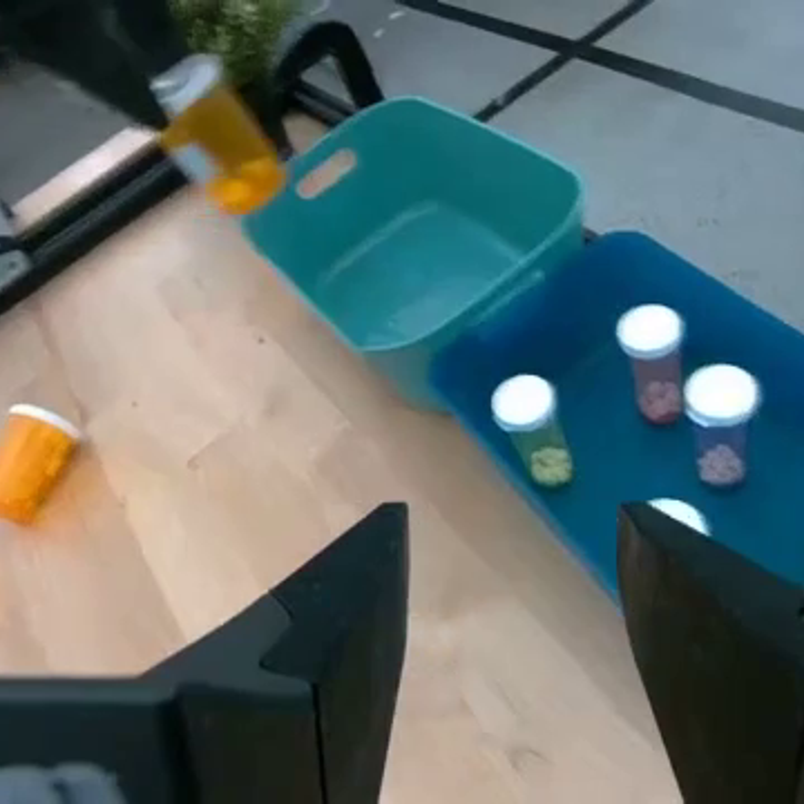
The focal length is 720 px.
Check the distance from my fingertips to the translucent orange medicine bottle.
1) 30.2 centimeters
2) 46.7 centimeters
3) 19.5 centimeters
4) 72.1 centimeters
1

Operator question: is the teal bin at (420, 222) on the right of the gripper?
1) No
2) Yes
1

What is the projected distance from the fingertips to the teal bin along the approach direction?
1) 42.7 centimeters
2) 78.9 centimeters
1

